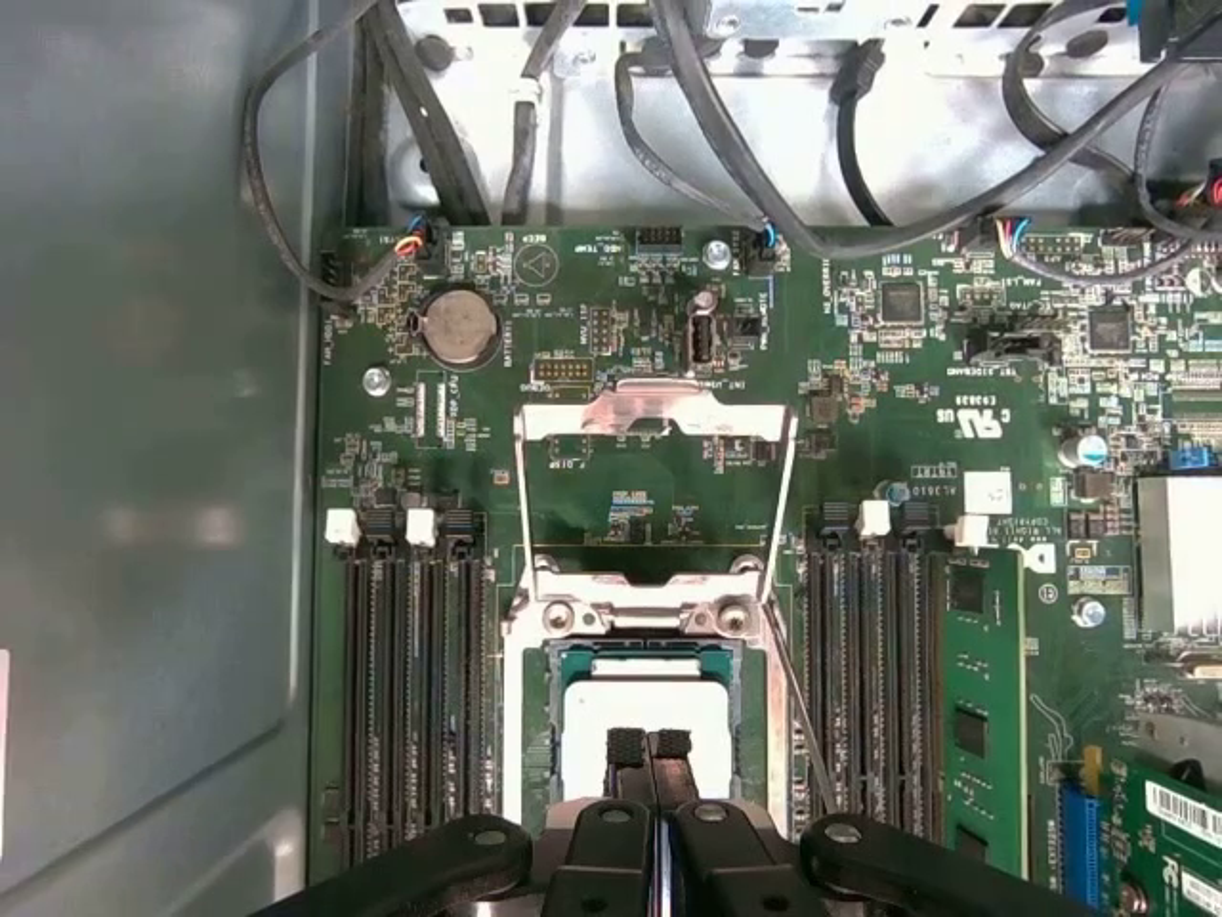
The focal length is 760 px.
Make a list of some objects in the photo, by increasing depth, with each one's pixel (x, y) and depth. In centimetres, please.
black cable: [720, 130], 16.0 cm
blue connector slot: [1079, 812], 19.4 cm
green expansion card: [919, 539], 19.6 cm
black cable: [1163, 262], 19.7 cm
blue connector slot: [1190, 457], 19.8 cm
metal CPU socket bracket: [548, 604], 20.0 cm
black cable: [1030, 121], 20.1 cm
black memory slot: [877, 717], 20.1 cm
black memory slot: [856, 725], 20.1 cm
black memory slot: [434, 753], 20.2 cm
black memory slot: [474, 728], 20.2 cm
black memory slot: [356, 568], 20.3 cm
black memory slot: [401, 608], 20.3 cm
black memory slot: [380, 585], 20.3 cm
black cable: [1150, 121], 20.4 cm
black cable: [856, 75], 21.7 cm
black cable: [461, 195], 22.4 cm
black cable: [518, 209], 22.6 cm

